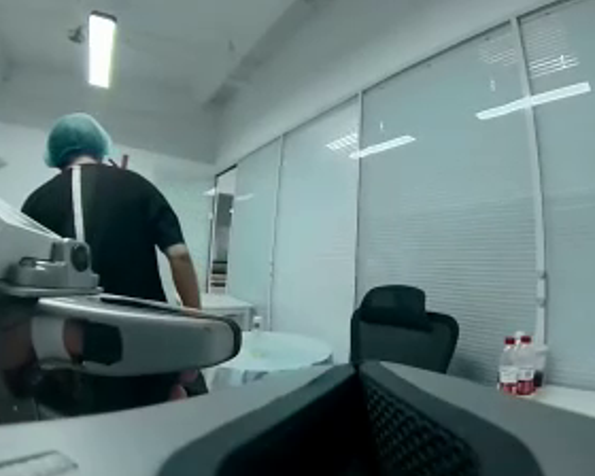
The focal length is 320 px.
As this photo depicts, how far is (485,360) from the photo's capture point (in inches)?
47.07

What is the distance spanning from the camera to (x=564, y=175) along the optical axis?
94.7 cm

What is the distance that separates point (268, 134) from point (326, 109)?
1008mm

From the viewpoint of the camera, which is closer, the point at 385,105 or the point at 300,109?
the point at 385,105

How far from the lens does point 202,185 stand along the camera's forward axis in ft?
15.88

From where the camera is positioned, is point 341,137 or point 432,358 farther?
point 341,137

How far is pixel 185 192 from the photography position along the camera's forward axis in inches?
186.49

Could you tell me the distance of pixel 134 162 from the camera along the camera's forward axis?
440.4 cm

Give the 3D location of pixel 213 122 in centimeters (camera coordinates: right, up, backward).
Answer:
(-131.9, 173.3, -477.5)

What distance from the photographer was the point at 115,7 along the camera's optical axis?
8.432 ft

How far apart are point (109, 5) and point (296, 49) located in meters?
1.90

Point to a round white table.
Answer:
(275, 355)

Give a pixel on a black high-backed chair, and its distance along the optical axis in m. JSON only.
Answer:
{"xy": [400, 324], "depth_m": 1.284}

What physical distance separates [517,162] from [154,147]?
181.45 inches

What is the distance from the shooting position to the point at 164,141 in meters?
4.54

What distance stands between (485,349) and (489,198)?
0.67 m

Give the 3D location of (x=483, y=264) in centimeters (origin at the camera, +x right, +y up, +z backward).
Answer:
(79.9, -12.8, -124.3)

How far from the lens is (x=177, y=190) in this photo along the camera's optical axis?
4681 millimetres

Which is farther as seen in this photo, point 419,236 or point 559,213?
point 419,236
